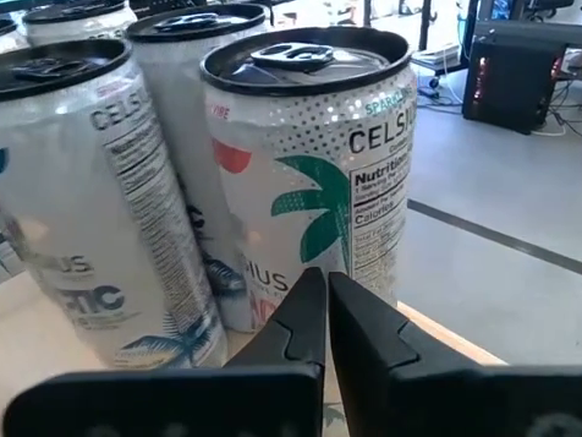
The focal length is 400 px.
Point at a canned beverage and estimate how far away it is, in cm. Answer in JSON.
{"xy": [309, 89], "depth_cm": 9.4}
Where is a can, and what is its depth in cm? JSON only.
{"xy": [62, 148], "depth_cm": 10.7}
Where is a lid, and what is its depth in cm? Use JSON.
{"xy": [29, 71], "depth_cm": 11.4}
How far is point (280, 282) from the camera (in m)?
0.13
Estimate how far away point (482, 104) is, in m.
2.54
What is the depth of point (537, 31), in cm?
225.5
